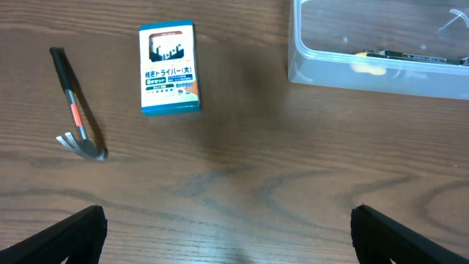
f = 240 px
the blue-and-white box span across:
0.08m
